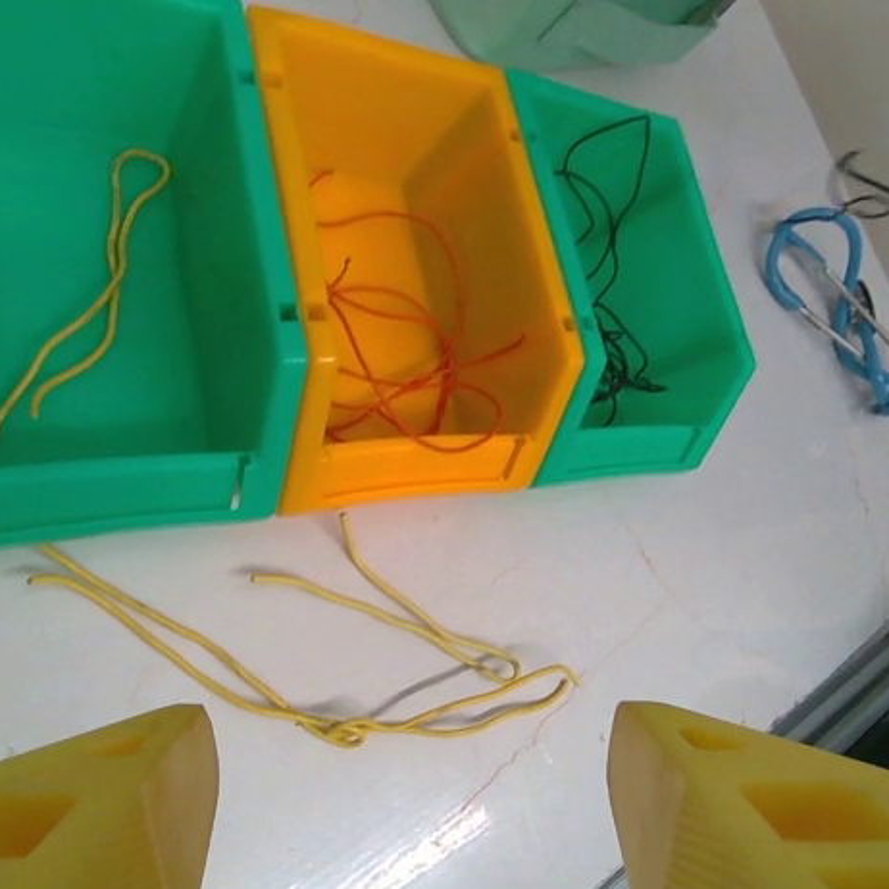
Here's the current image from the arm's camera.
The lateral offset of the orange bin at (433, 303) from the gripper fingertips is 1.3 cm right.
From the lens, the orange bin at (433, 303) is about 36.8 cm away.
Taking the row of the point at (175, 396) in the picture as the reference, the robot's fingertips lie below it.
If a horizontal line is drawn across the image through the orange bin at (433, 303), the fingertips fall below it.
